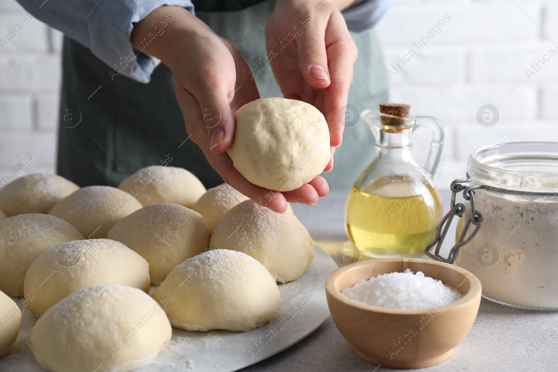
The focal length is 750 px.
As far as I can tell, the coarse salt is 48.7 centimeters from the camera.
Comparing the glass oil bottle with the raw dough ball @ (81,271) by longest dimension, the larger is the glass oil bottle.
The estimated depth of the glass oil bottle from the camera is 62.9 centimeters.
A ruler laid along the coarse salt would read about 7.9 centimeters.
